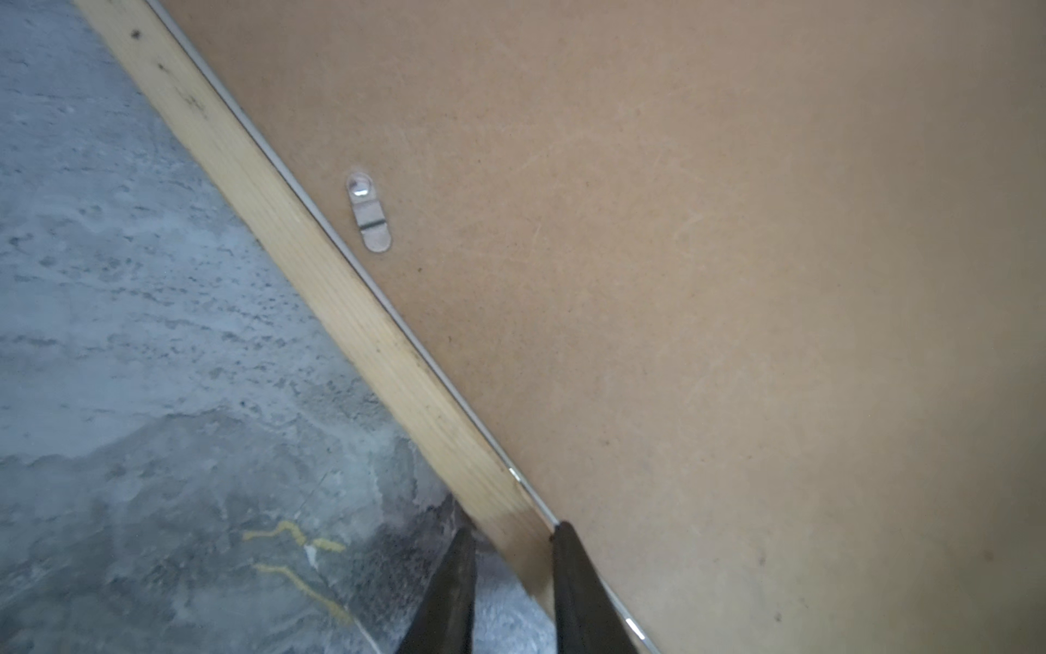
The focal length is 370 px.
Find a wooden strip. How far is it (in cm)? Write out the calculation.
Pixel: (205, 126)
Edge pixels: (311, 308), (355, 273)
Size in the image = √((355 - 311)² + (308 - 273)²) = 56 px
Actual size ≈ 1.5 cm
Distance from the camera = focal length × actual size / size in the image = 370 × 1.5 / 56 = 9.9 cm
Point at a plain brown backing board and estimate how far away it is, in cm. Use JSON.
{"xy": [713, 264], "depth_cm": 12.1}
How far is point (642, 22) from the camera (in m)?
0.127
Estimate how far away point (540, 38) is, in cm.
12.1
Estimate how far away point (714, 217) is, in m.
0.123
